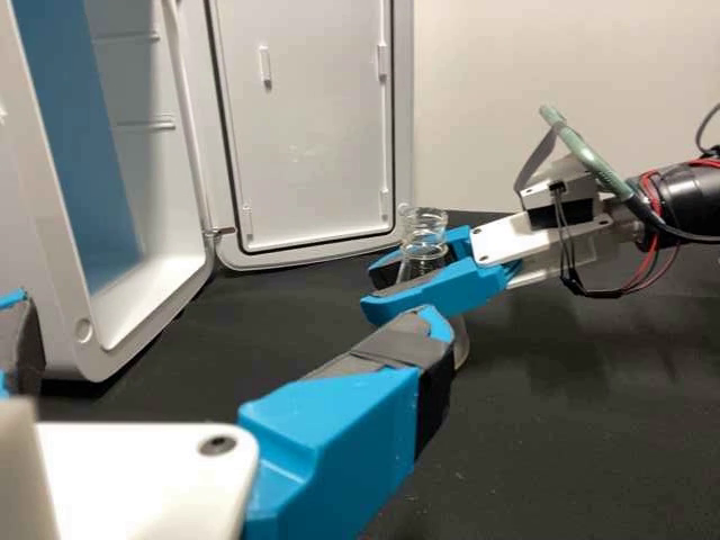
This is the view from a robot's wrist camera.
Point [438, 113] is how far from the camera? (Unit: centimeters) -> 79.1
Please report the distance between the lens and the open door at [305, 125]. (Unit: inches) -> 23.4
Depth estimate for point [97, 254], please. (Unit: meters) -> 0.542
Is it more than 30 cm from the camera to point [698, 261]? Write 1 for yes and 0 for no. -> 1
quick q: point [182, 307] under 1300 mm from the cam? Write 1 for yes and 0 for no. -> 1
